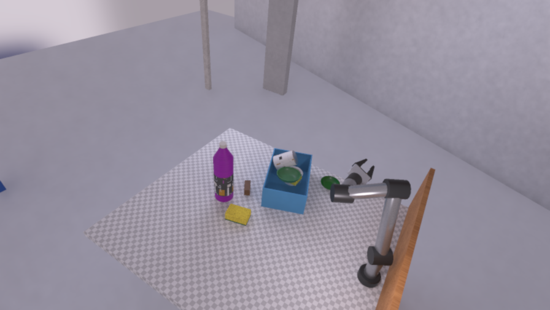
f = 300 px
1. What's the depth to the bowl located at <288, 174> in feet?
4.7
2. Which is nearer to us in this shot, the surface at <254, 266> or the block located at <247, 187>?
surface at <254, 266>
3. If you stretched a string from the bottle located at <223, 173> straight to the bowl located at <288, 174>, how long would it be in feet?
1.1
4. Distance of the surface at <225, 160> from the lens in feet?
4.1
